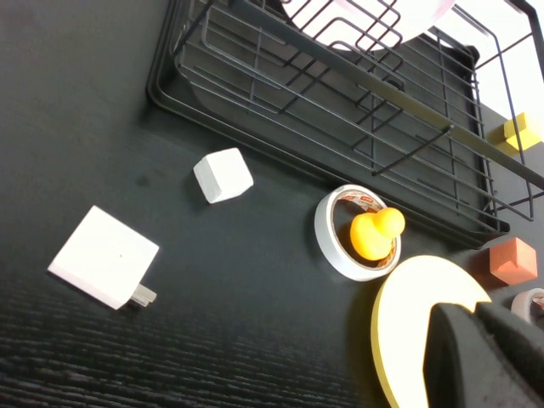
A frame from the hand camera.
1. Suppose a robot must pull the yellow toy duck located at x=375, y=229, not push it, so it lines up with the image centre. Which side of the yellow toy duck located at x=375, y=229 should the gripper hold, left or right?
left
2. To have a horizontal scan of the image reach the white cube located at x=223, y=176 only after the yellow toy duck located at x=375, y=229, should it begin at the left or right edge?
right
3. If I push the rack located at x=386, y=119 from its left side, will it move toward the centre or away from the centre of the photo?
away from the centre
